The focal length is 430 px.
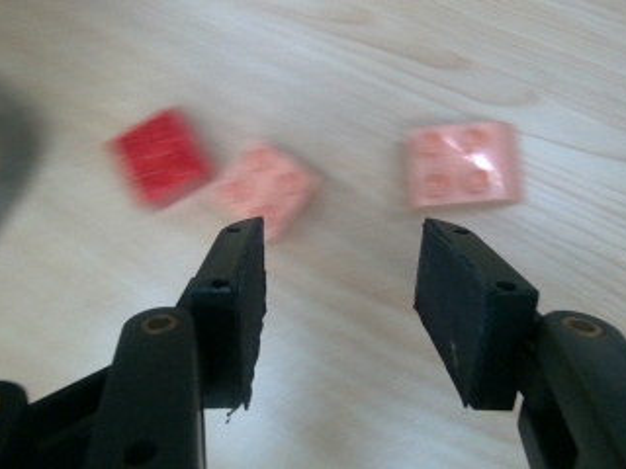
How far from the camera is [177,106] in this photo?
0.639ft

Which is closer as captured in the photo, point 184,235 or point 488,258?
point 488,258

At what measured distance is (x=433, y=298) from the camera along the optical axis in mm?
95

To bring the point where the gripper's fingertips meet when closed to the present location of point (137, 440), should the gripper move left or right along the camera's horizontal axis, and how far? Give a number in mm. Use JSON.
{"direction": "left", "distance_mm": 25}

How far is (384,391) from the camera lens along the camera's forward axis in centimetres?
18.0

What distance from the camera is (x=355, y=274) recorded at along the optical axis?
0.606 ft

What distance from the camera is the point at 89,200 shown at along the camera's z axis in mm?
193

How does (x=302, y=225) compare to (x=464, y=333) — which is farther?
(x=302, y=225)

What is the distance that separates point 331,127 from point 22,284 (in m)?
0.159

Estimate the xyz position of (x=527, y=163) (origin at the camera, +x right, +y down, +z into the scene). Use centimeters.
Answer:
(9.2, -3.1, 18.5)

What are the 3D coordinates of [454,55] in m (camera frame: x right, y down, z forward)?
(0.063, -0.080, 0.191)

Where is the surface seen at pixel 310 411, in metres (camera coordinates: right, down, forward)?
(-0.001, 0.075, 0.181)

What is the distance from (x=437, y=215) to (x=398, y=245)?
0.021 m

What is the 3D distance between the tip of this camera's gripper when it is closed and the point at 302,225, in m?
0.076

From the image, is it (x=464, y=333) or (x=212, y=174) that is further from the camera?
(x=212, y=174)

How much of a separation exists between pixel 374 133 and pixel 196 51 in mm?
92

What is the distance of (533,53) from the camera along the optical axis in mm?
189

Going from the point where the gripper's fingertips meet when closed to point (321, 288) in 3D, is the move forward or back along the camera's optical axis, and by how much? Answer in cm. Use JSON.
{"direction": "forward", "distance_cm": 7.2}

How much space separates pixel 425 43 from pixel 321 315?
0.426 feet

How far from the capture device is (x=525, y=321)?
0.073m

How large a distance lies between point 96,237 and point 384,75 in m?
0.150

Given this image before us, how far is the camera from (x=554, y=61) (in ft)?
0.619

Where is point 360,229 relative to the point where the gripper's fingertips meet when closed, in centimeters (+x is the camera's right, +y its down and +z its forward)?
(1.5, -0.8, 7.4)

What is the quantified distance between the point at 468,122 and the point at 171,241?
0.467 feet

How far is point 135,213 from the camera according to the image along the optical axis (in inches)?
7.53
